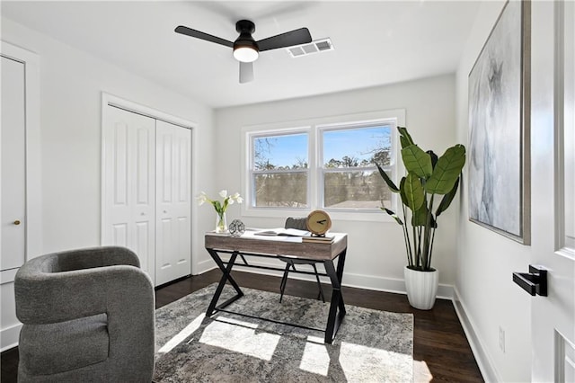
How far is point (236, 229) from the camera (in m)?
2.66
